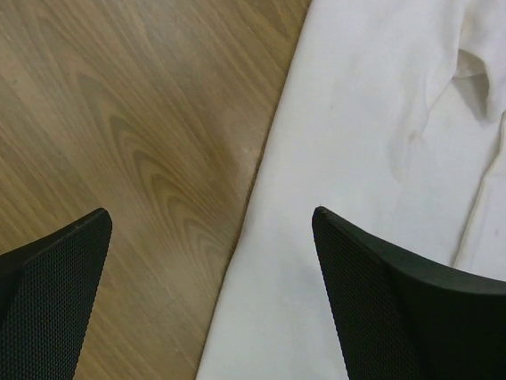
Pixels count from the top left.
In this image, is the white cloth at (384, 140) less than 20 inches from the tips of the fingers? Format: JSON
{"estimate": true}
